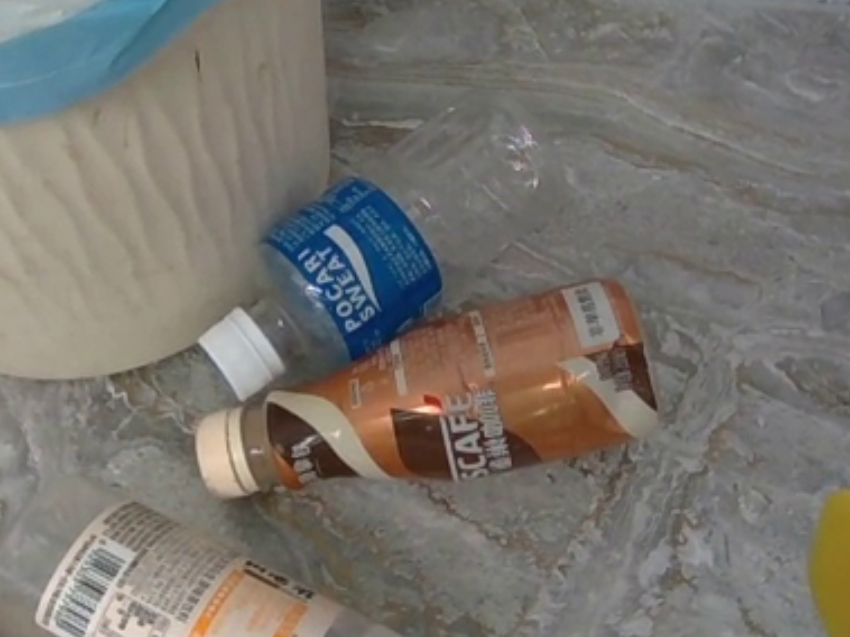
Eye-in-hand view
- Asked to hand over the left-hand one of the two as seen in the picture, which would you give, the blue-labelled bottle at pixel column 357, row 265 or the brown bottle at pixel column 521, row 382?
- the blue-labelled bottle
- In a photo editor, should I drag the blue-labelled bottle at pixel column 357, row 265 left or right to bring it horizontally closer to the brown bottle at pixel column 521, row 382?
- right
